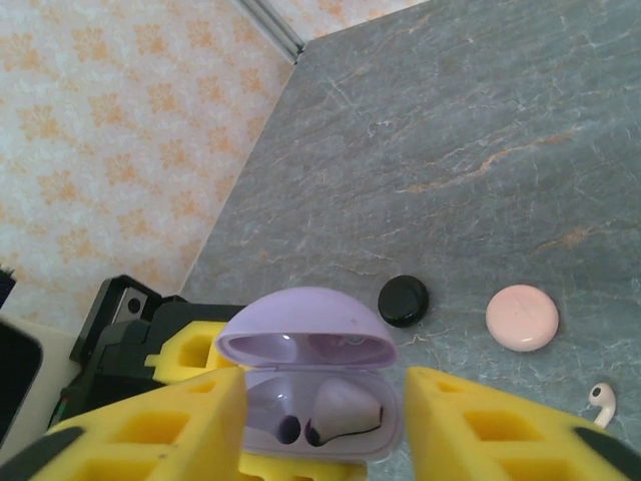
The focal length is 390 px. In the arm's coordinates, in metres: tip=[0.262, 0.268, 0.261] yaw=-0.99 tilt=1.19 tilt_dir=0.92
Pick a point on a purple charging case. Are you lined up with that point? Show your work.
Purple charging case: at (305, 321)
Spot straight below the gripper: (338, 388)
Gap right in the picture ≈ 0.001 m
Gap up in the picture ≈ 0.012 m
Picture right, in the arm's axes = (cos(yaw), sin(yaw)) = (cos(-0.99), sin(-0.99)) = (0.549, -0.836)
Picture up, in the arm's axes = (-sin(yaw), cos(yaw)) = (0.836, 0.549)
Move = gap right × picture right + gap up × picture up = 0.001 × (0.549, -0.836) + 0.012 × (0.836, 0.549) = (0.011, 0.006) m
Target = tip + move = (0.262, 0.268) + (0.011, 0.006) = (0.273, 0.274) m
Length of the move = √(0.011² + 0.006²) = 0.013 m
Lined up (within 0.02 m)? 0.013 < 0.02, so yes
